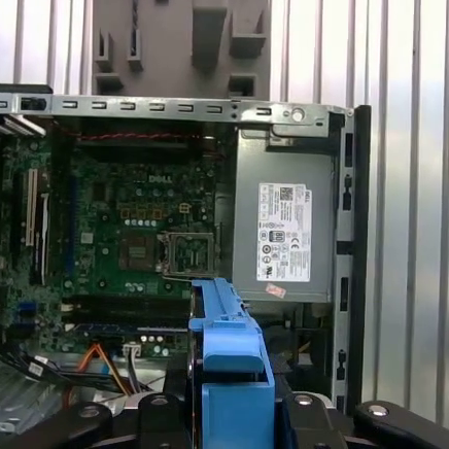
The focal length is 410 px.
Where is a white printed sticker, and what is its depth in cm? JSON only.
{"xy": [285, 204], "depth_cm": 32.5}
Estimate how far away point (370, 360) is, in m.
0.486
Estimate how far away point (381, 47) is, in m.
0.493
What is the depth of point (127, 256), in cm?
46.1
